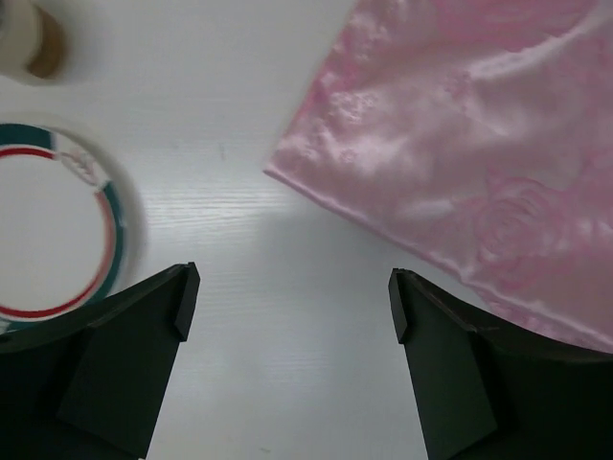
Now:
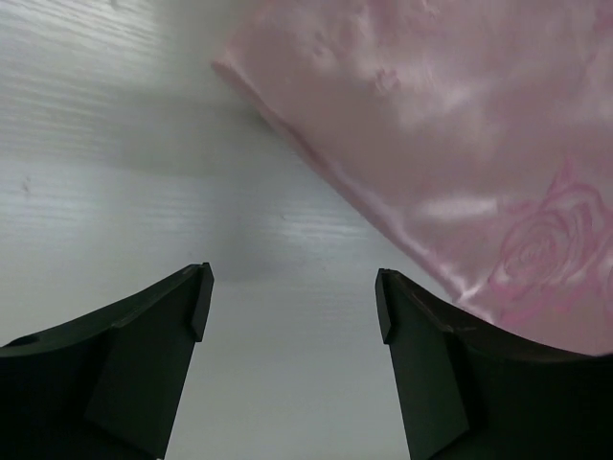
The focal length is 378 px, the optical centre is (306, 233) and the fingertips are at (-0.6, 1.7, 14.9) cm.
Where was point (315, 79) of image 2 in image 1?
[311, 165]
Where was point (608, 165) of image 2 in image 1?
[526, 161]
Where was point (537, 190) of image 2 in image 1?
[477, 189]
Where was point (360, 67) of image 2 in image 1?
[332, 153]
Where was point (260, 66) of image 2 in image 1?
[285, 166]
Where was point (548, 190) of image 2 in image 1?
[486, 187]
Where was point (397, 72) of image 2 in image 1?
[352, 149]
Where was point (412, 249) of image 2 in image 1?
[403, 244]
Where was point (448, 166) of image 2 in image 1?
[403, 188]
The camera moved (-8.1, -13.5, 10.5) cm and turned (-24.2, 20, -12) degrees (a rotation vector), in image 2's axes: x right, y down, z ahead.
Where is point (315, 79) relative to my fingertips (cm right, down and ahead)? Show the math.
In image 1: (311, 165)
Lens distortion: small
With the camera's turn undone = (311, 165) rotated by (24.2, -20, 12) degrees = (198, -49)
Disparity in y = -49 - 79 = -128 px
Pixels from centre = -49 - 233 = -282 px
Depth = (focal length · move down - pixels from centre · move ahead) / disparity = (378 · (-13.5) - (-282) · 10.5) / (-128) = (-5103 - (-2961)) / (-128) = -2142 / (-128) = 16.7 cm
Right of the camera = (x - centre x) · depth / focal length = (315 - 306) · 16.7 / 378 = 0.4 cm
Down from the camera = (y - centre y) · depth / focal length = (79 - 233) · 16.7 / 378 = -6.8 cm
From the fingertips = (right, down, depth) - fingertips = (0.4, -6.8, 16.7) - (-0.6, 1.7, 14.9) = (1.0, -8.5, 1.8) cm
Between the fingers? no
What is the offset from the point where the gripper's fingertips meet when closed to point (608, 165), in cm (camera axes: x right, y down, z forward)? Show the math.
In image 1: (526, 161)
Lens distortion: small
With the camera's turn undone = (526, 161) rotated by (24.2, -20, 12) degrees = (419, 33)
Disparity in x = 419 - 608 = -189 px
Pixels from centre = 419 - 306 = 113 px
Depth = (focal length · move right - pixels from centre · move ahead) / disparity = (378 · (-8.1) - 113 · 10.5) / (-189) = (-3061.8 - 1186.5) / (-189) = -4248.3 / (-189) = 22.5 cm
Right of the camera ≈ 18.3 cm
Down from the camera ≈ -4.1 cm
From the fingertips = (right, down, depth) - fingertips = (18.3, -4.1, 22.5) - (-0.6, 1.7, 14.9) = (18.9, -5.8, 7.6) cm
Between the fingers? no
